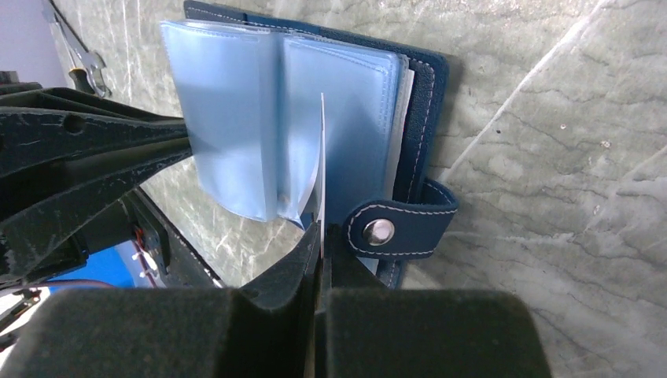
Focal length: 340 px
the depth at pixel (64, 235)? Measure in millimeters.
about 135 millimeters

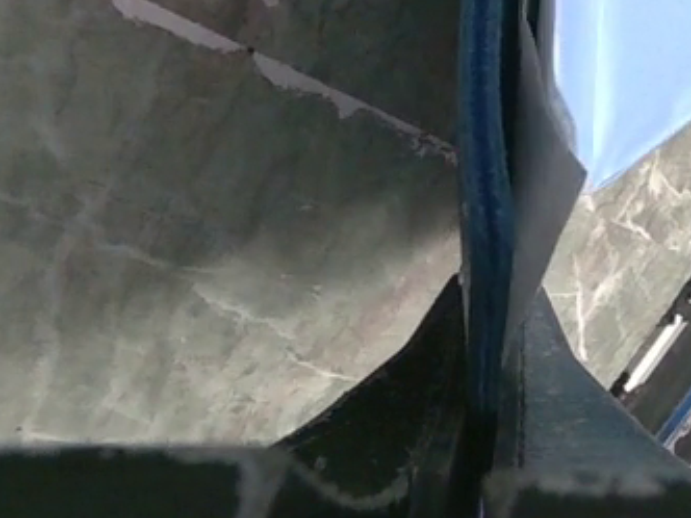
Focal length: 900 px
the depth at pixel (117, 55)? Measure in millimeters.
about 116 millimeters

